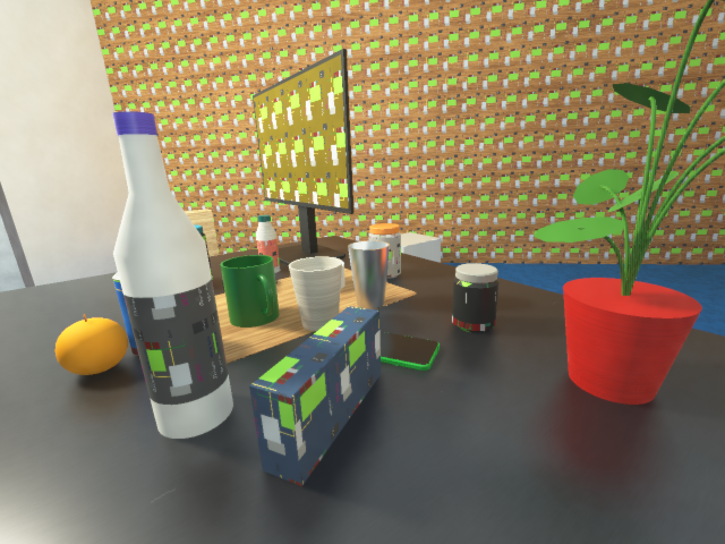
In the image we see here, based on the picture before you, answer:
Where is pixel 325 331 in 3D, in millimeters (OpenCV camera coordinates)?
(-39, 62, 367)

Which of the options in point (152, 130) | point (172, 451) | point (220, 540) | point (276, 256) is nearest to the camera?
point (220, 540)

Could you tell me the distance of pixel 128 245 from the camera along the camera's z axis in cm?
29.5

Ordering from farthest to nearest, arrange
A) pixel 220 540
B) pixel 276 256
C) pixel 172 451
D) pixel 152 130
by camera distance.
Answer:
pixel 276 256, pixel 172 451, pixel 152 130, pixel 220 540

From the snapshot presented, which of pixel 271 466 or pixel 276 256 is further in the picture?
pixel 276 256

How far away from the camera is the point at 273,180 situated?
1108 mm

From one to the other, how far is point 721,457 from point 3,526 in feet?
1.919

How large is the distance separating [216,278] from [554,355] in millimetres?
735

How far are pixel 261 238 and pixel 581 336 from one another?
69.3 cm

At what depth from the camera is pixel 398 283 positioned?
76.7cm

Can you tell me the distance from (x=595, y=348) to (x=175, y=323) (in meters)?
0.416

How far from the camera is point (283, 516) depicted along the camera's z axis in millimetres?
266

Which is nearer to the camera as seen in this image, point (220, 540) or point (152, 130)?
point (220, 540)

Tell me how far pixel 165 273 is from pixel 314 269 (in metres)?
0.309

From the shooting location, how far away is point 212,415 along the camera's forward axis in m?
0.356

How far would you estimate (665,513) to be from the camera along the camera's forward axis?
257 mm

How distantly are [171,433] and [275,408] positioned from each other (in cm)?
15.0

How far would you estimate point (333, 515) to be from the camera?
26.6 cm

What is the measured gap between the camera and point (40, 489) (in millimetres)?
298

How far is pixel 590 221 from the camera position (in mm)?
361

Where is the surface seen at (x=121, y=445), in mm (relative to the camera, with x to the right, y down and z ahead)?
(-235, 170, 342)

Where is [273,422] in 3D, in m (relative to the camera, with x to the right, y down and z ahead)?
(-0.071, 0.121, 0.281)
